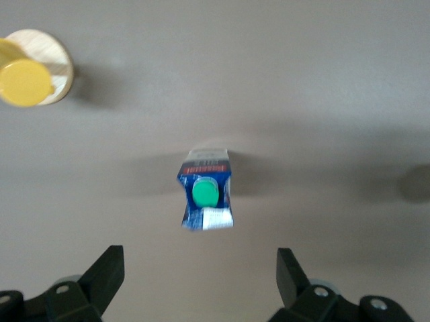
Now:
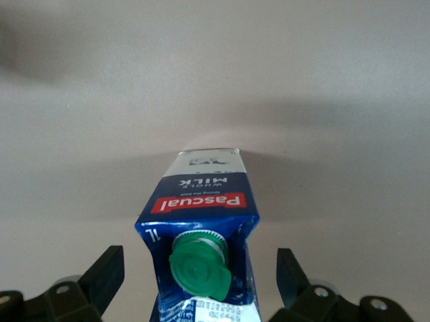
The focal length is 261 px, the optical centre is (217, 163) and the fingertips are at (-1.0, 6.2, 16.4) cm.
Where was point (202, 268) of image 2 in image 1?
[207, 192]
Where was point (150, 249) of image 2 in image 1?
[184, 186]
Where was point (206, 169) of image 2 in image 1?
[207, 157]
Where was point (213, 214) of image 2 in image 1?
[211, 173]
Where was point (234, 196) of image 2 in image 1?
[221, 166]
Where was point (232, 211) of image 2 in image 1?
[220, 171]
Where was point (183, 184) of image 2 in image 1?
[195, 163]
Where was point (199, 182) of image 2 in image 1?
[204, 162]
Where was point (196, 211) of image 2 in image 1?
[203, 172]
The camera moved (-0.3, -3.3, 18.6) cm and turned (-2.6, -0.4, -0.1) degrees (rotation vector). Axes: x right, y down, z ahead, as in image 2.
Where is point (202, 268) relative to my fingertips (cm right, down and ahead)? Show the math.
Match in image 1: (207, 192)
Lens distortion: small
Corrected for the turn = (207, 192) rotated by (2.6, 0.4, 0.1) degrees = (209, 180)
Disparity in y = 180 - 268 = -88 px
Pixels from centre = 180 - 163 = 17 px
Depth = (focal length · move down - pixels from centre · move ahead) / disparity = (261 · (-3.3) - 17 · 18.6) / (-88) = (-861.3 - 316.2) / (-88) = -1177.5 / (-88) = 13.4 cm
Right of the camera = (x - centre x) · depth / focal length = (202 - 217) · 13.4 / 261 = -0.8 cm
Down from the camera = (y - centre y) · depth / focal length = (268 - 163) · 13.4 / 261 = 5.4 cm
Offset = (right, down, depth) - fingertips = (-0.8, 5.4, 13.4) - (-1.0, 6.2, 16.4) = (0.2, -0.8, -3.0) cm
Would closing now pinch that exact spot? maybe
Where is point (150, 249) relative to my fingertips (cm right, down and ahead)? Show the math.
Match in image 1: (184, 186)
Lens distortion: small
Corrected for the turn = (184, 186) rotated by (2.6, 0.4, 0.1) degrees = (186, 174)
Disparity in y = 174 - 249 = -75 px
Pixels from centre = 174 - 163 = 11 px
Depth = (focal length · move down - pixels from centre · move ahead) / disparity = (261 · (-3.3) - 11 · 18.6) / (-75) = (-861.3 - 204.6) / (-75) = -1065.9 / (-75) = 14.2 cm
Right of the camera = (x - centre x) · depth / focal length = (150 - 217) · 14.2 / 261 = -3.6 cm
Down from the camera = (y - centre y) · depth / focal length = (249 - 163) · 14.2 / 261 = 4.7 cm
Offset = (right, down, depth) - fingertips = (-3.6, 4.7, 14.2) - (-1.0, 6.2, 16.4) = (-2.6, -1.5, -2.2) cm
Would closing now pinch that exact spot? maybe
